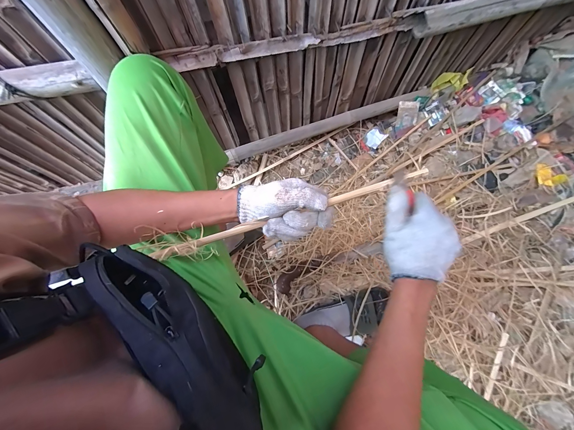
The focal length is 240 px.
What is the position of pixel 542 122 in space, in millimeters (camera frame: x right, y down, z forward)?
(893, -324, 851)

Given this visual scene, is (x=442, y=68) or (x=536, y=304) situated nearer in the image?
(x=536, y=304)

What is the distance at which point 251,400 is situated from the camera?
229 mm

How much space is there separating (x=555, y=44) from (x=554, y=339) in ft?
3.281

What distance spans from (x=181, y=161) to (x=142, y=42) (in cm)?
24.3

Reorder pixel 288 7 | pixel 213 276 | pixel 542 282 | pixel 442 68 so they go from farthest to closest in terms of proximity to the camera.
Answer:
1. pixel 442 68
2. pixel 542 282
3. pixel 288 7
4. pixel 213 276

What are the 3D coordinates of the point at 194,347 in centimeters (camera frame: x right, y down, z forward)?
(-8.8, 12.6, 23.0)

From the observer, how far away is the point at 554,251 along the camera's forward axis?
0.756 metres

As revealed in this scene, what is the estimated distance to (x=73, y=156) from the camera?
2.455 feet

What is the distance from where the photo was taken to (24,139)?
0.652 m

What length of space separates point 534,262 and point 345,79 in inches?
31.94

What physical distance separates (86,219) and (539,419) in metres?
1.153

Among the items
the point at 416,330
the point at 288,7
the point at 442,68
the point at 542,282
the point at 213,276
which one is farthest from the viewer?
the point at 442,68

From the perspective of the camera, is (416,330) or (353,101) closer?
(416,330)

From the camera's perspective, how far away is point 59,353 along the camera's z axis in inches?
7.74

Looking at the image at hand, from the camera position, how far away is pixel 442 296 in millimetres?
704

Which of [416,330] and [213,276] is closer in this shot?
[416,330]

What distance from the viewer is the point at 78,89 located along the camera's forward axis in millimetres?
506

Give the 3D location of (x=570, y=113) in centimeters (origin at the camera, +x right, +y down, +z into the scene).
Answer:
(97.4, -34.9, 83.5)

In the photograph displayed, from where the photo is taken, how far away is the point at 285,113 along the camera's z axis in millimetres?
783

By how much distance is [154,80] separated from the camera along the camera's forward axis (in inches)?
15.25

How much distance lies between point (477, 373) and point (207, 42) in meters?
1.091

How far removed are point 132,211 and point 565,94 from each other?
1351 mm
